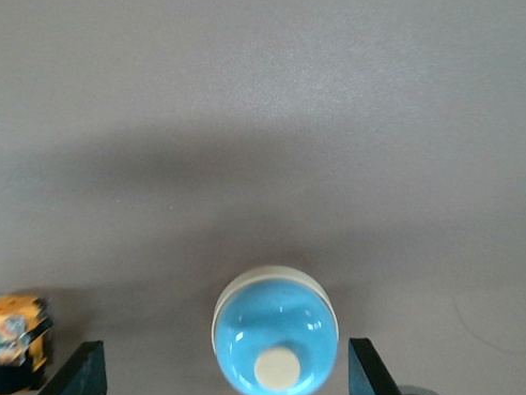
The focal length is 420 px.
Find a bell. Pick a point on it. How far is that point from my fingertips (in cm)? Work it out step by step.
Where the fingertips would meet: at (226, 347), depth ~ 16.4 cm
Bell: at (276, 334), depth ~ 18.2 cm
Forward = object depth - fingertip depth = 18.2 - 16.4 = 1.8 cm
Right of the fingertips ~ 2.1 cm
Down from the fingertips ~ 0.1 cm
Straight-line distance = sqrt(forward**2 + right**2 + down**2) = sqrt(1.8**2 + 2.1**2 + 0.1**2) = 2.8 cm
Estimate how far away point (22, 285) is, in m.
0.217
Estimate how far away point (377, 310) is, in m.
0.217
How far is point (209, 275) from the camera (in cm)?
21.6
